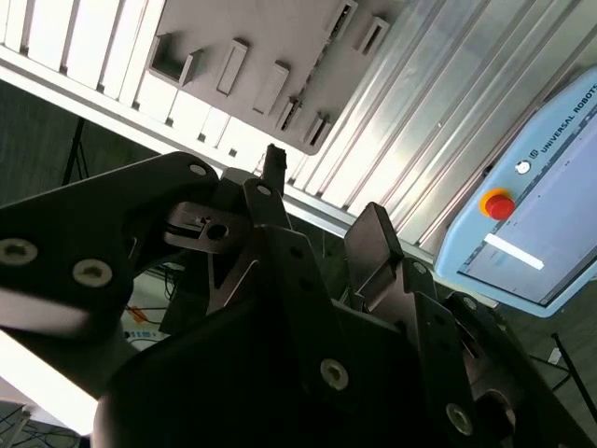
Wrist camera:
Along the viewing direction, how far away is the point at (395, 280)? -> Roughly 11.8 centimeters.
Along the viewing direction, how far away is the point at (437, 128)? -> Roughly 43.1 centimeters.
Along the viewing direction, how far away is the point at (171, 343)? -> Roughly 6.4 centimeters.
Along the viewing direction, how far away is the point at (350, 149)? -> Roughly 44.4 centimeters.
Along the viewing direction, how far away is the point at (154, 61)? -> Roughly 35.5 centimeters.
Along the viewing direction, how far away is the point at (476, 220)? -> Roughly 45.2 centimeters.
